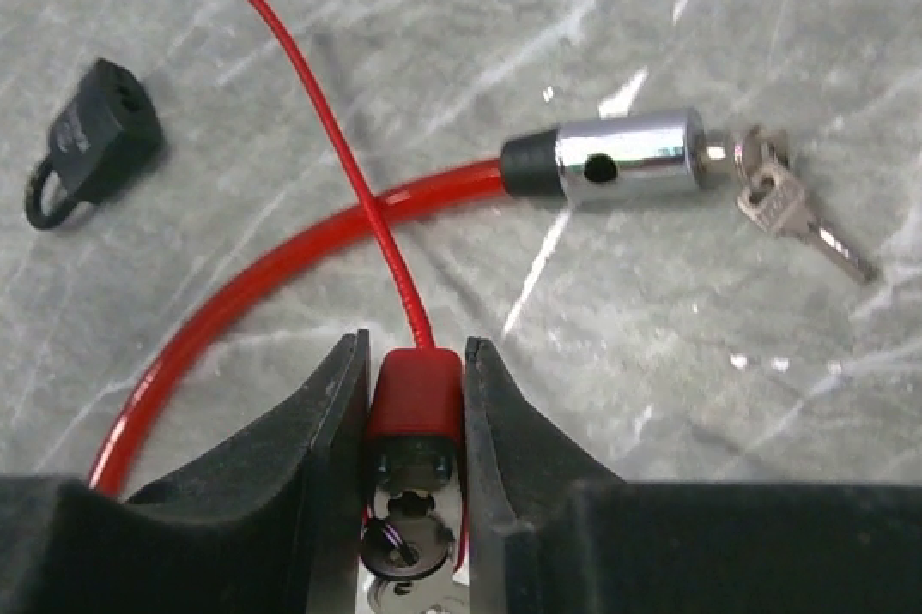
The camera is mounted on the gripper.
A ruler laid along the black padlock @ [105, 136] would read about 8.6 centimeters.
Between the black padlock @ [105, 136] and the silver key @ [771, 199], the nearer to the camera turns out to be the silver key.
